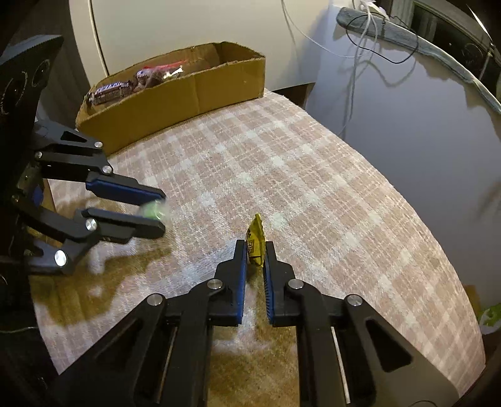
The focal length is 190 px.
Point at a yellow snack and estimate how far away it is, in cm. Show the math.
Position in the image: (256, 248)
Edge pixels: (254, 218), (257, 265)
Size in the image = sqrt((257 - 254)**2 + (265 - 218)**2) = 47 px
Actual size ~ 3.1 cm
Distance = focal length * actual size / size in the image = 190 * 3.1 / 47 = 12.5 cm
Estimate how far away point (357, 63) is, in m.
0.412
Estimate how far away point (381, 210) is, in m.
0.153
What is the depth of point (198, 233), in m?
0.141
